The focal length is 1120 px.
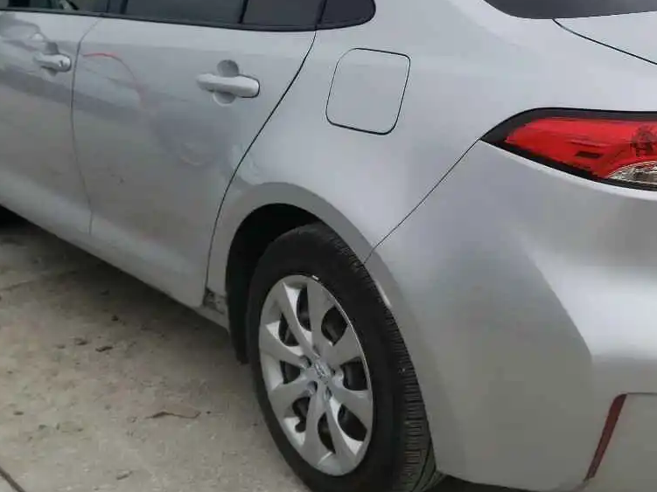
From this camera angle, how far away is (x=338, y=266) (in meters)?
2.55

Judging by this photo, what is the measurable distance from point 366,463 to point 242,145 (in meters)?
0.85

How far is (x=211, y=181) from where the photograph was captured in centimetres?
302

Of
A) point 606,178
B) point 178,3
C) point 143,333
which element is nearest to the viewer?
point 606,178

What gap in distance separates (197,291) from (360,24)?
1012 millimetres

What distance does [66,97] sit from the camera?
374 cm

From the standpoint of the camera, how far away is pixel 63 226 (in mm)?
3985

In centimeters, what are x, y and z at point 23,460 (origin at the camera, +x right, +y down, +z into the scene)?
(-84, 59, 325)

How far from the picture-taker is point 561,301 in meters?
2.09

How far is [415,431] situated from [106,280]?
237 cm

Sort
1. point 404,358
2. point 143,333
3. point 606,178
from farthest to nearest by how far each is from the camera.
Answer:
point 143,333 > point 404,358 > point 606,178

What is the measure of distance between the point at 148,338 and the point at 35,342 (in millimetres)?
385

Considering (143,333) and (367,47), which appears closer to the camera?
(367,47)

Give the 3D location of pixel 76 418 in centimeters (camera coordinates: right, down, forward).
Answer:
(-74, 51, 349)

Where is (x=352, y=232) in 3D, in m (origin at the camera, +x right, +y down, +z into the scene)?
(0.06, -0.03, 2.48)

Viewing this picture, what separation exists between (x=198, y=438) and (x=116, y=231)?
73 centimetres

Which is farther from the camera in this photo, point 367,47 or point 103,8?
point 103,8

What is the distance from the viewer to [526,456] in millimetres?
2294

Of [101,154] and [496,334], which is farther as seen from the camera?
[101,154]

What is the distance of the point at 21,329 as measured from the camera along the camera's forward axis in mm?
4173

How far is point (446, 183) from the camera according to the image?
7.42ft

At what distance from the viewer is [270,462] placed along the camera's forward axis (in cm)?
316

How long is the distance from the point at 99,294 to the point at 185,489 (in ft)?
5.14
